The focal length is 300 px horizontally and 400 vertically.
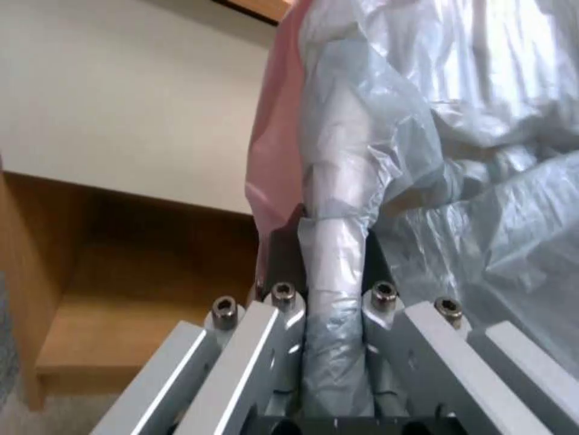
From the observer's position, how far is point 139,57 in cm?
22.1

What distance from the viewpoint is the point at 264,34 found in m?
0.23

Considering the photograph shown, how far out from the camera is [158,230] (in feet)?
1.89

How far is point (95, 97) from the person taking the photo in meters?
0.23

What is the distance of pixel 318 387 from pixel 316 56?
84 millimetres

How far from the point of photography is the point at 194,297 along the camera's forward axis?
500 mm

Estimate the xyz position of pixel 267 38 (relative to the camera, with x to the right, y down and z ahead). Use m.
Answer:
(-0.018, -0.110, 0.239)

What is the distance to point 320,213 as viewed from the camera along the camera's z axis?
0.10 metres

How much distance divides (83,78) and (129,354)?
0.29 m

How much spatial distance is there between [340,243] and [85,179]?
0.25 meters

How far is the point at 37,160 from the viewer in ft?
0.78

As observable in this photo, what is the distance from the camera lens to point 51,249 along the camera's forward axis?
36.8 cm

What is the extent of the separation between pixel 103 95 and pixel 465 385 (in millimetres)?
266

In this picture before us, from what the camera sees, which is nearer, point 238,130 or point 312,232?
point 312,232

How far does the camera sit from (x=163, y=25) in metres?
0.22

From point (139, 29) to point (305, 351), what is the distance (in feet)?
0.70

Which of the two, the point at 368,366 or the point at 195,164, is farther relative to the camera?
the point at 195,164

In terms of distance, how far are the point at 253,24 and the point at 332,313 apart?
19.6cm

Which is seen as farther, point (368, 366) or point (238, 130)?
point (238, 130)

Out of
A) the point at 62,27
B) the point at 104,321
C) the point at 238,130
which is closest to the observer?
the point at 62,27

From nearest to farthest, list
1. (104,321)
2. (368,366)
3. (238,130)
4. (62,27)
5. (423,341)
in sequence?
(423,341)
(368,366)
(62,27)
(238,130)
(104,321)

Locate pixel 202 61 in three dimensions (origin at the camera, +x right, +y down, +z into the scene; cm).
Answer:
(-6.9, -9.4, 23.3)

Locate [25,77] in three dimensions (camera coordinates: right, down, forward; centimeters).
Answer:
(-19.1, -7.7, 21.0)
